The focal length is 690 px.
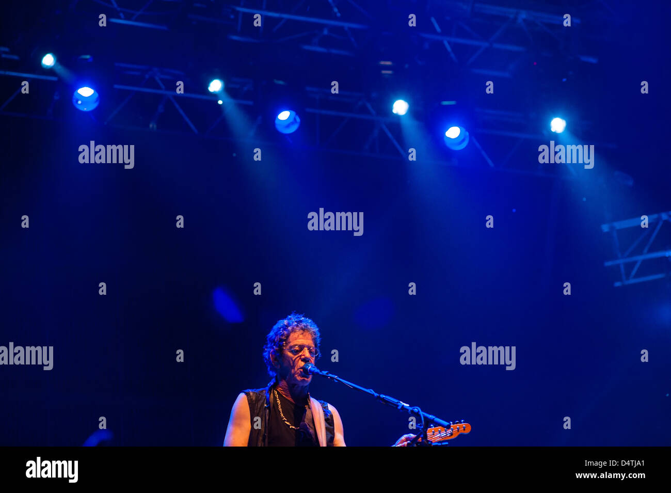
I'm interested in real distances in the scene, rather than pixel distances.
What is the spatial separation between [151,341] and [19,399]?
1.27 meters

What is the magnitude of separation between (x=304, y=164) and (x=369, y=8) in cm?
190

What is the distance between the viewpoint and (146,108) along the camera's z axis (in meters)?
6.55

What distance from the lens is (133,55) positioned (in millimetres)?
5582

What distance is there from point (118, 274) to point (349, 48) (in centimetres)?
309

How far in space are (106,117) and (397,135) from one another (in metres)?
2.75

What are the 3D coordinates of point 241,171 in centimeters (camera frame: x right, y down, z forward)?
(-96, -77, 708)

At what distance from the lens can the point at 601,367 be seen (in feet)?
24.4

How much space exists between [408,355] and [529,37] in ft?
11.0

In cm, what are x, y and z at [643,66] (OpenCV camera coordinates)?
(292, -171, 658)

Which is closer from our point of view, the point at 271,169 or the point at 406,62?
the point at 406,62

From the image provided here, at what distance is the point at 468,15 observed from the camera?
5984mm

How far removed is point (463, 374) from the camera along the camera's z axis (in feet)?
24.1

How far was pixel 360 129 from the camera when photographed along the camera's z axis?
7.04 m

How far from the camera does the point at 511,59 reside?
645 centimetres

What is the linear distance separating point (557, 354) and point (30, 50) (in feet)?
19.3

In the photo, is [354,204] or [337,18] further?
[354,204]

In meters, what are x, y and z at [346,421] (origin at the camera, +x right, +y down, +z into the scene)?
(0.11, 1.78, 7.04)

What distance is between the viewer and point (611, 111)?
267 inches

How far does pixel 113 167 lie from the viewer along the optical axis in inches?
267
